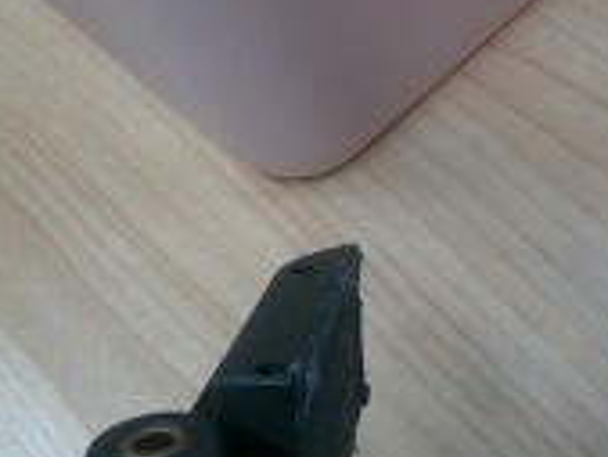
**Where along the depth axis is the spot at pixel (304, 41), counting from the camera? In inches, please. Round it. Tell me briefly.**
From where the picture was taken, the spot at pixel (304, 41) is about 6in away.

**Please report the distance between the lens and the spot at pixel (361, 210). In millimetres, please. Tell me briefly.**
The camera is separated from the spot at pixel (361, 210) by 187mm.

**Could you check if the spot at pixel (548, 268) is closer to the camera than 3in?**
No.

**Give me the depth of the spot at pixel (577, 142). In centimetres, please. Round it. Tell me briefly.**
The camera is separated from the spot at pixel (577, 142) by 18cm.

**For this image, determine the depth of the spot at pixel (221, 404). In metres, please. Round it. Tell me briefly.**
Relative to the camera, the spot at pixel (221, 404) sits at a depth of 0.07m.

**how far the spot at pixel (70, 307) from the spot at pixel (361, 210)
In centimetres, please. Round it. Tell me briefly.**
From the spot at pixel (70, 307) to the spot at pixel (361, 210) it is 7cm.

